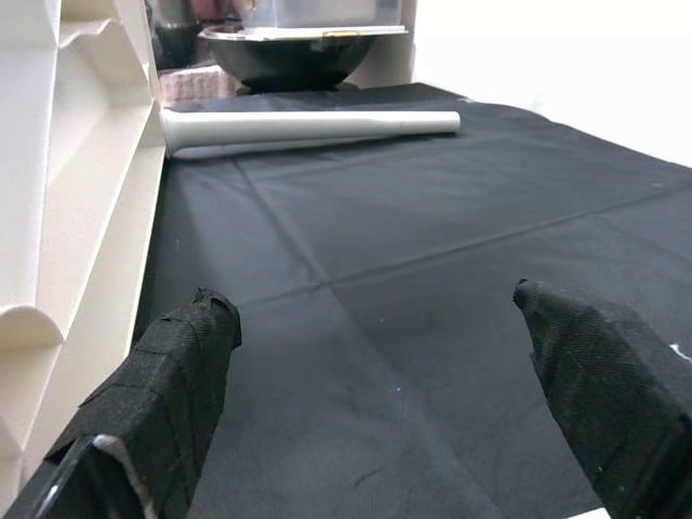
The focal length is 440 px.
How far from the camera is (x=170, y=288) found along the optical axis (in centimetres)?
31.5

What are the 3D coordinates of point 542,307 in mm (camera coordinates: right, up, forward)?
(41, -10, 94)

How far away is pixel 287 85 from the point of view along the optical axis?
92.2 cm

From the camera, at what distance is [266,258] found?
0.352 meters

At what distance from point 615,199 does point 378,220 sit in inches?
9.95

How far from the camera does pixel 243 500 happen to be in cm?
18.8

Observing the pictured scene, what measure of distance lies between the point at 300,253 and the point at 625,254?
0.266 m

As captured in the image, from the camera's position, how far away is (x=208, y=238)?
0.379m

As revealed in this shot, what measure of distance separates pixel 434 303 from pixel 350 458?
0.428 feet

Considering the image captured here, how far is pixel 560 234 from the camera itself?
39.2 centimetres

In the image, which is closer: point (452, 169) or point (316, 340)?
point (316, 340)

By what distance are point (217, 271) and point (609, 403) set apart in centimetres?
29.9

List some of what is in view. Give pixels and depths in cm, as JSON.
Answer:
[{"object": "dark bowl", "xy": [285, 54], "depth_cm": 84.9}]

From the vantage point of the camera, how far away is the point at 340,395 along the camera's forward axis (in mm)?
237

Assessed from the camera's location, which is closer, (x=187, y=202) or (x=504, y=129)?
(x=187, y=202)

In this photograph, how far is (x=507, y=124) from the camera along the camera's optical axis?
701mm

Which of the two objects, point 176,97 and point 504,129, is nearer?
point 504,129

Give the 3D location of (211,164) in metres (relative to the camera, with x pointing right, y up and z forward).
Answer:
(-0.165, 0.114, 0.532)
